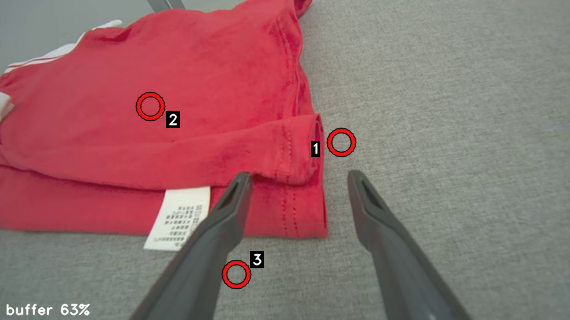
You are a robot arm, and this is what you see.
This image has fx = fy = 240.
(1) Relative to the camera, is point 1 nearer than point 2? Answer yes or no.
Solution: Yes
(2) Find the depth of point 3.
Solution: 11.0 centimetres
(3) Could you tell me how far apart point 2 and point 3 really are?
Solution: 13.9 centimetres
